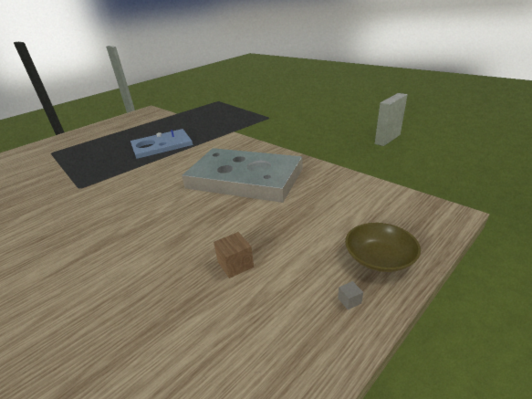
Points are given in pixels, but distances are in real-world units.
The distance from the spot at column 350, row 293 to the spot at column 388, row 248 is 4.5 in.
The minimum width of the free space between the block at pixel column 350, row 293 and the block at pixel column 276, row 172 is 8.5 in.
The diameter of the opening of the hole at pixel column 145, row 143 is 1.8 in.
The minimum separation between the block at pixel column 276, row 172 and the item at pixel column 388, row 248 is 5.6 in.
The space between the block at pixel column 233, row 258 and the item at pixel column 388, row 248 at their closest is 4.8 in.
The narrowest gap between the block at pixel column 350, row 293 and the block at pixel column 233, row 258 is 4.6 in.
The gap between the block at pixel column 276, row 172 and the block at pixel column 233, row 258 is 5.4 in.
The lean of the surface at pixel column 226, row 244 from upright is 90°.
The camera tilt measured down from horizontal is 33°.
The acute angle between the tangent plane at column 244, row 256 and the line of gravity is 1°.
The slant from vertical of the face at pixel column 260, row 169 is 84°.
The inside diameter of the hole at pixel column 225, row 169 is 1.2 in.
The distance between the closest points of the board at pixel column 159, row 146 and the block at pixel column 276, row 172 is 4.4 in.
